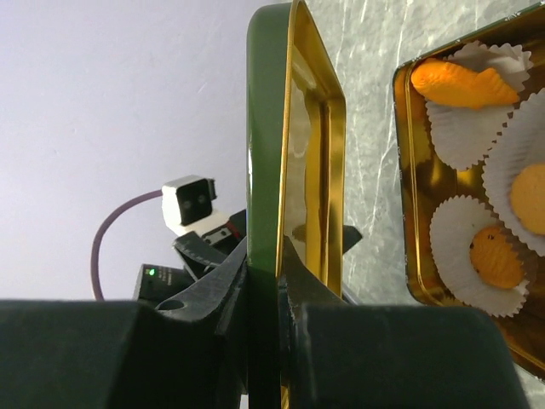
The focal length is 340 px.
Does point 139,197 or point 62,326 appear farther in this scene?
point 139,197

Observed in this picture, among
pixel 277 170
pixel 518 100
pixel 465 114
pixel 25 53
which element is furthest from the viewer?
pixel 25 53

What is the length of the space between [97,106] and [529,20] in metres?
0.650

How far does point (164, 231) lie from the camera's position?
0.691 m

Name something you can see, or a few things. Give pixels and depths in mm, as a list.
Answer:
- gold-lined tin [407, 170]: 241 mm
- cookies [460, 83]: 199 mm

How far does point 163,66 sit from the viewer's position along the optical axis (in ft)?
2.043

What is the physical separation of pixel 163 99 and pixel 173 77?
0.044m

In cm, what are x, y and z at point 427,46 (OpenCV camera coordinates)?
(12.0, -12.7, 26.9)

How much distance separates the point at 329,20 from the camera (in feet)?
1.436

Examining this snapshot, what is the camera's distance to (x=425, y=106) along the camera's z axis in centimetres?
23.5

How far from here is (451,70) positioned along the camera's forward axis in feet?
0.654

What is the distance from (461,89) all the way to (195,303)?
0.664 feet

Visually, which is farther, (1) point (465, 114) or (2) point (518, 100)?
(1) point (465, 114)

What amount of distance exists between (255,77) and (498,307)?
212mm

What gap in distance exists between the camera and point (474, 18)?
22.1 centimetres

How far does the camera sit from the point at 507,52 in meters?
0.173

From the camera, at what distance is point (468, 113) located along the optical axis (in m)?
0.219

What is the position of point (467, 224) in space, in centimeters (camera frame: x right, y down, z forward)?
(12.8, 1.5, 22.7)
